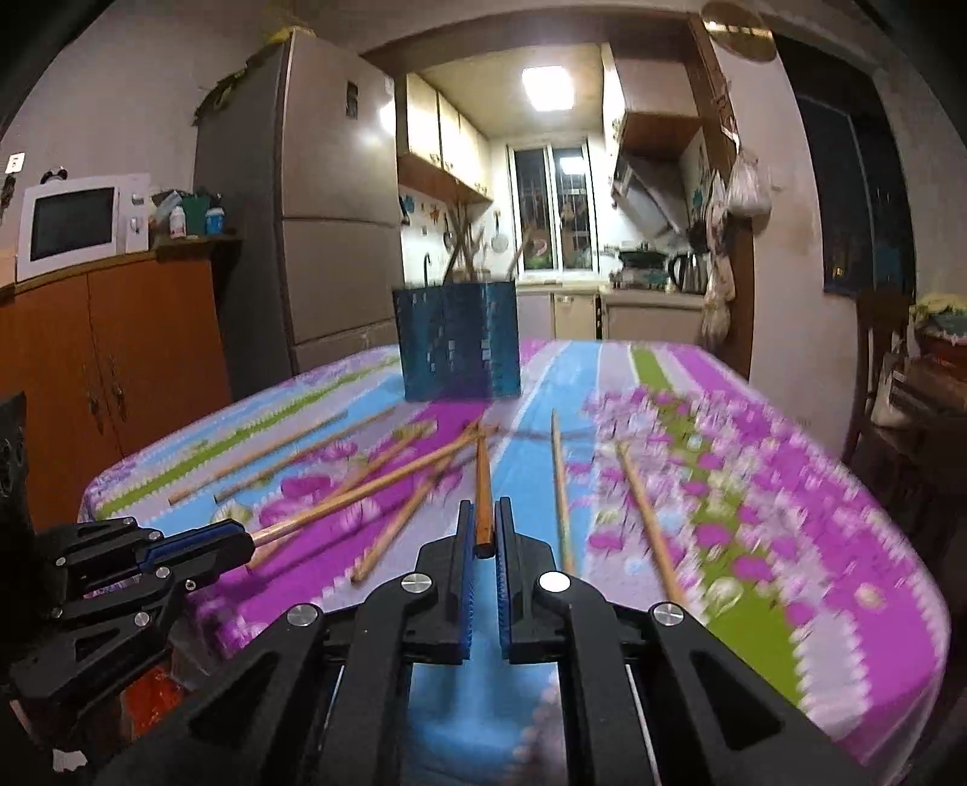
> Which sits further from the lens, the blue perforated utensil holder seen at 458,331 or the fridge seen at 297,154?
the fridge
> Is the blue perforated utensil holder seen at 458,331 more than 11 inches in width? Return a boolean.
false
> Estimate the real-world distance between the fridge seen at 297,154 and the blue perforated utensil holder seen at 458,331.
approximately 33.6 inches
